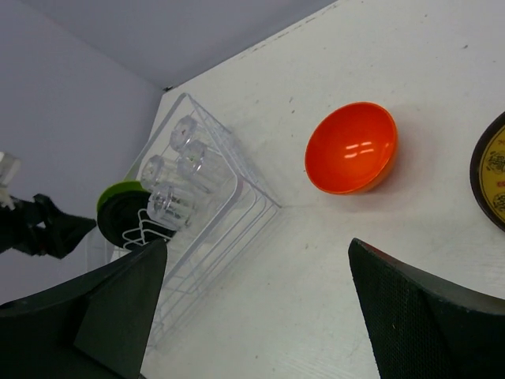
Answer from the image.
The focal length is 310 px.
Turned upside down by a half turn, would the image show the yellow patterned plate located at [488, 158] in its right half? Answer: No.
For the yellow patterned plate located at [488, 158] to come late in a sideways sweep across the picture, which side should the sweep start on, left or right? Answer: Left.
